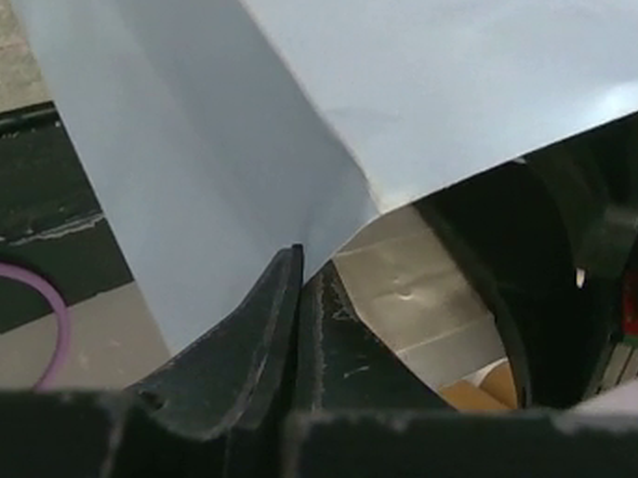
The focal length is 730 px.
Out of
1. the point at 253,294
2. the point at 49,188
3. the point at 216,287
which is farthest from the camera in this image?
the point at 49,188

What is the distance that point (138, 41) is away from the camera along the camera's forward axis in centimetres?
17.7

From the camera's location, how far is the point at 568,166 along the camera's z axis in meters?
0.18

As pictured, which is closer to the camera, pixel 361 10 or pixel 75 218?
pixel 361 10

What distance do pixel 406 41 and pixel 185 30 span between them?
51 mm

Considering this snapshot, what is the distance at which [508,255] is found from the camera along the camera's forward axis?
241 mm

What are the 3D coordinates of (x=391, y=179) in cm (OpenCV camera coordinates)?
(1.2, -1.0, 11.9)

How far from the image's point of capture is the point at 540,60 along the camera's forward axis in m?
0.14

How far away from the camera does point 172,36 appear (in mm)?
163

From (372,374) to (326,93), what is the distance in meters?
0.06

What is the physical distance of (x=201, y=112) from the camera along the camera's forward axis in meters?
0.16

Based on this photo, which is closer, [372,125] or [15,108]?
[372,125]

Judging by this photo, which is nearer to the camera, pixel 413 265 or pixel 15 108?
pixel 413 265

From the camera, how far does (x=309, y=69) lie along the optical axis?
130 millimetres

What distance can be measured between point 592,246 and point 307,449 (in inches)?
5.91

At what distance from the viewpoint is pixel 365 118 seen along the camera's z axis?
0.410 ft

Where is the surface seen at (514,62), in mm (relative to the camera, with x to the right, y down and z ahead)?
(39, -35, 141)

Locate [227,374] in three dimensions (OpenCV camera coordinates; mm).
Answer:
(-10, 15, 84)

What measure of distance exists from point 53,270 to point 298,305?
357 millimetres

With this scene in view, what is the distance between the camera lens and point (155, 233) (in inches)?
7.52

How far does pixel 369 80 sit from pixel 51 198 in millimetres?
322

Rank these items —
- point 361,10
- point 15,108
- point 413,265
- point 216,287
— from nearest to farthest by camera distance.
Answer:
point 361,10
point 216,287
point 413,265
point 15,108
